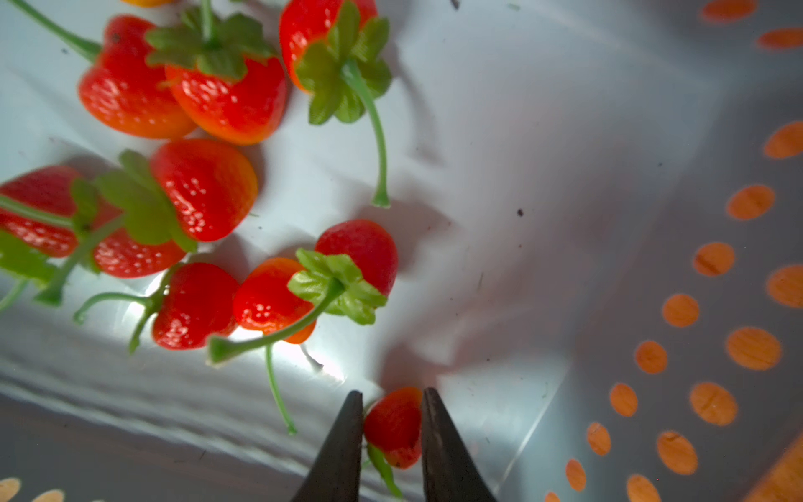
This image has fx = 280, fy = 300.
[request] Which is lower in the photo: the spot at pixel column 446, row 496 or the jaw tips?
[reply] The spot at pixel column 446, row 496
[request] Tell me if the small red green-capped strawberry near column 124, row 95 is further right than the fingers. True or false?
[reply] False
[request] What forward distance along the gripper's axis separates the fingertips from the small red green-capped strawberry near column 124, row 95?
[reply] 1.5 cm
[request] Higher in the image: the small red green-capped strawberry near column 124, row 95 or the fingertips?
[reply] The small red green-capped strawberry near column 124, row 95
